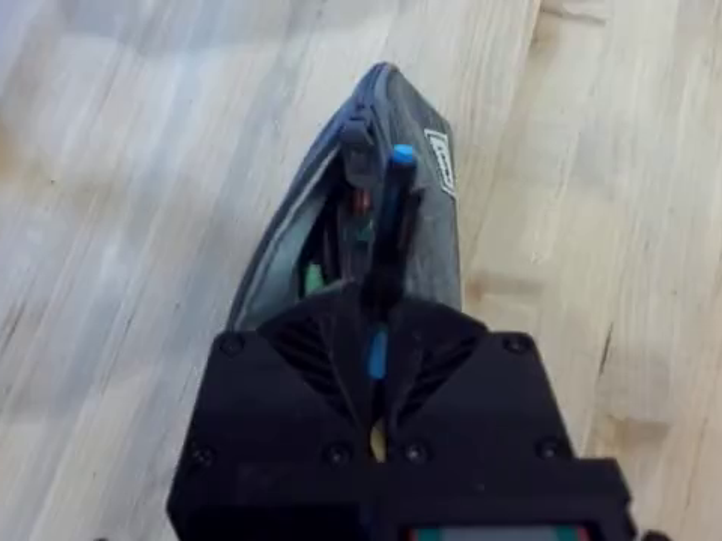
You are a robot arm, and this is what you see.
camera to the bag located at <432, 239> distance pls 0.259 m
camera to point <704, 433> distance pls 0.318 m
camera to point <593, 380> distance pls 0.321 m
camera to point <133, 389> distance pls 0.314 m
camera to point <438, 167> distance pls 0.287 m
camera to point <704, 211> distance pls 0.342 m
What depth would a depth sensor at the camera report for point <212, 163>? 0.339 m
